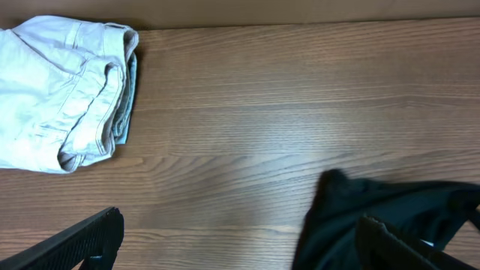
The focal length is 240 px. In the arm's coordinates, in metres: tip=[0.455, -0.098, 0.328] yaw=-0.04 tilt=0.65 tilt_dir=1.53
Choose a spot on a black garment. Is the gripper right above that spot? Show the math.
Black garment: at (425, 207)
Spot straight below the gripper: (240, 192)
Offset right in the image ≈ 0.297 m
Offset up in the image ≈ -0.022 m
Image right, in the arm's axes = (cos(yaw), sin(yaw)) = (cos(-0.04), sin(-0.04)) = (0.999, -0.040)
Image up, in the arm's axes = (-sin(yaw), cos(yaw)) = (0.040, 0.999)
Move = offset right × image right + offset up × image up = 0.297 × (0.999, -0.040) + (-0.022) × (0.040, 0.999) = (0.296, -0.034) m
New position = tip + move = (0.455, -0.098) + (0.296, -0.034) = (0.751, -0.132) m
Length of the move = √(0.296² + (-0.034)²) = 0.298 m
Lined up (within 0.02 m)? 0.298 ≥ 0.02, so no
